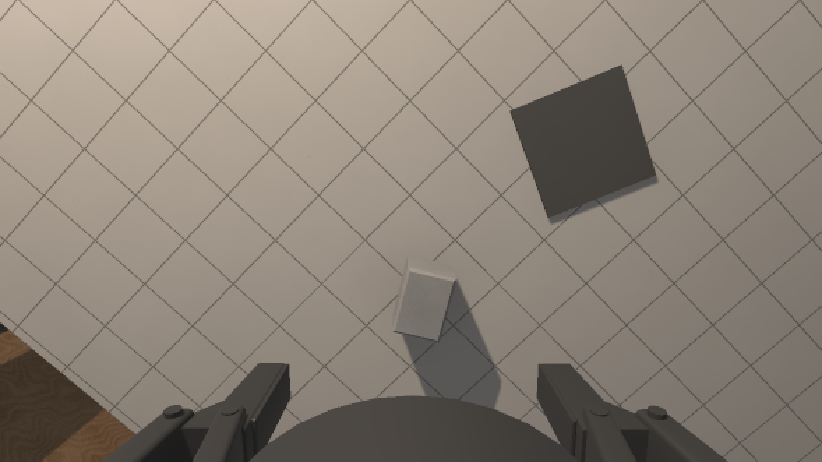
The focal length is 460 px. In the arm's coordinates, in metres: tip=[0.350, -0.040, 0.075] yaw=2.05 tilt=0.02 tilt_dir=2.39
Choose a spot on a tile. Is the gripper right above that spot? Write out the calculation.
Tile: pixel (584, 141)
Where the gripper would land: (410, 300)
Offset right in the picture ≈ 0.099 m
Offset up in the picture ≈ 0.083 m
Picture right, in the arm's axes = (cos(yaw), sin(yaw)) = (cos(2.05), sin(2.05)) = (-0.461, 0.887)
Picture up, in the arm's axes = (-sin(yaw), cos(yaw)) = (-0.887, -0.461)
Move = offset right × picture right + offset up × picture up = 0.099 × (-0.461, 0.887) + 0.083 × (-0.887, -0.461) = (-0.119, 0.050) m
New position = tip + move = (0.350, -0.040) + (-0.119, 0.050) = (0.231, 0.010) m
Distance to move = √((-0.119)² + 0.050²) = 0.129 m
Lined up (within 0.02 m)? 0.129 ≥ 0.02, so no
